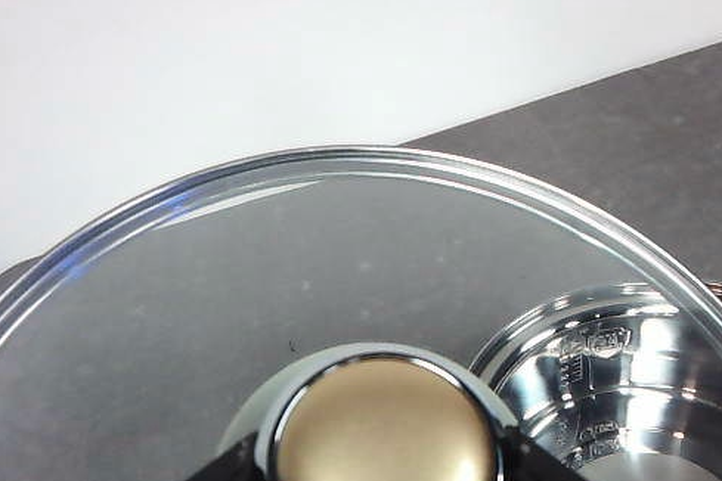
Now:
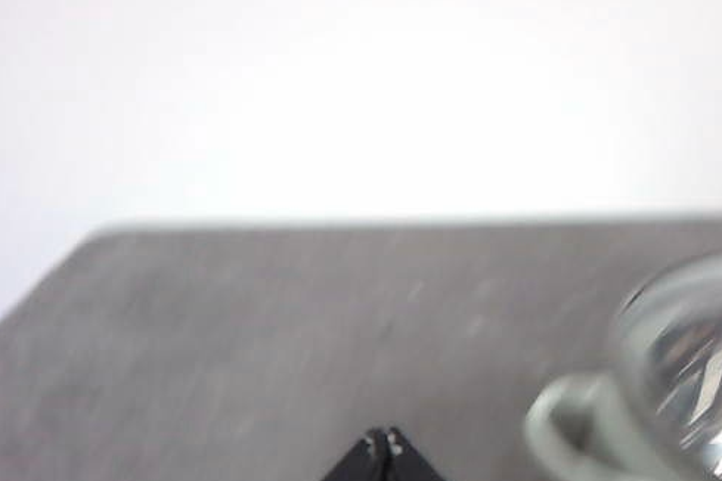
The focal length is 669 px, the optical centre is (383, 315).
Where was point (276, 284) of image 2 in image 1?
[191, 321]
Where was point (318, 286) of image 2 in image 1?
[229, 315]
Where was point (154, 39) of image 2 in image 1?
out of view
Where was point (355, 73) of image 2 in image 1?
[194, 86]
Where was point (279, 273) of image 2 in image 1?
[190, 307]
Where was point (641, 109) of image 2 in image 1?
[475, 41]
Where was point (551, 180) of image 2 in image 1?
[411, 126]
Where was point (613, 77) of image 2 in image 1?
[441, 20]
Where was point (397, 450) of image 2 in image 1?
on the gripper
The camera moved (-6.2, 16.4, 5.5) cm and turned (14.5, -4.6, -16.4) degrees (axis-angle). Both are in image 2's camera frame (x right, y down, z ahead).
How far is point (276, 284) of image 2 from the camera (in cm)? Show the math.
Same point in image 1: (191, 321)
Lens distortion: small
Corrected for the turn = (191, 321) rotated by (-14.5, 4.6, 16.4) degrees = (225, 442)
Parallax in y = 442 - 284 = 158 px
Pixels from centre = 442 - 315 = 127 px
Depth = (focal length * move down - pixels from centre * move ahead) / parallax = (669 * 16.4 - 127 * 5.5) / 158 = (10971.6 - 698.5) / 158 = 10273.1 / 158 = 65.0 cm
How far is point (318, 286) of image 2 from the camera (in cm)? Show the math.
Same point in image 1: (229, 315)
Lens distortion: small
Corrected for the turn = (229, 315) rotated by (-14.5, 4.6, 16.4) degrees = (263, 447)
Parallax in y = 447 - 286 = 161 px
Pixels from centre = 447 - 315 = 132 px
Depth = (focal length * move down - pixels from centre * move ahead) / parallax = (669 * 16.4 - 132 * 5.5) / 161 = (10971.6 - 726) / 161 = 10245.6 / 161 = 63.6 cm
